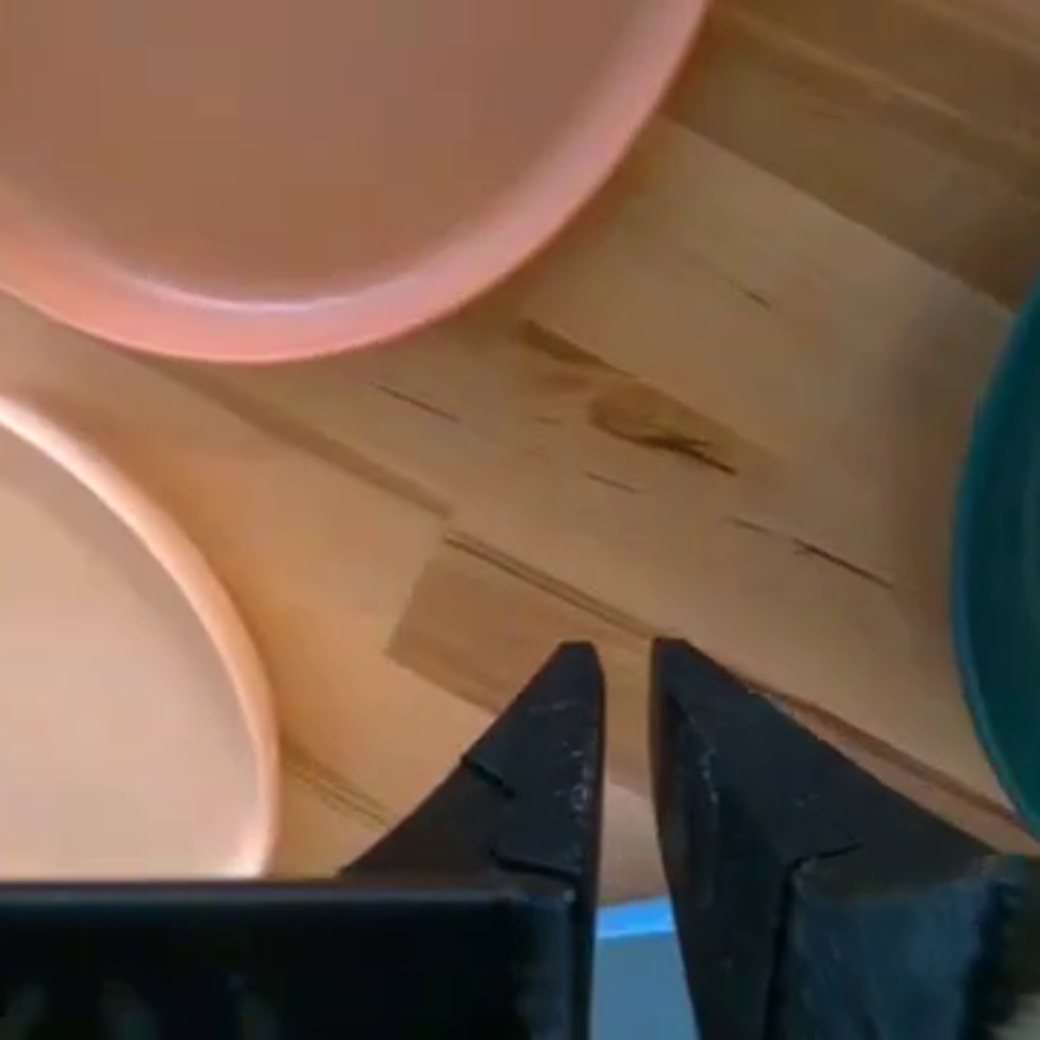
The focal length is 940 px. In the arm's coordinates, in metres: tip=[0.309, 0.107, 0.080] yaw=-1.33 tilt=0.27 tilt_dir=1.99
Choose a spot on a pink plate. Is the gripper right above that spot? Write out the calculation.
Pink plate: at (244, 174)
Going straight down, the gripper lands at: (703, 445)
Error right in the picture ≈ -0.093 m
Error up in the picture ≈ 0.050 m
Picture right, in the arm's axes = (cos(yaw), sin(yaw)) = (cos(-1.33), sin(-1.33)) = (0.238, -0.971)
Picture up, in the arm's axes = (-sin(yaw), cos(yaw)) = (0.971, 0.238)
Move = error right · picture right + error up · picture up = -0.093 · (0.238, -0.971) + 0.050 · (0.971, 0.238) = (0.026, 0.102) m
Goal = tip + move = (0.309, 0.107) + (0.026, 0.102) = (0.335, 0.209) m
Length of the move = √(0.026² + 0.102²) = 0.105 m
Lined up (within 0.02 m)? 0.105 ≥ 0.02, so no
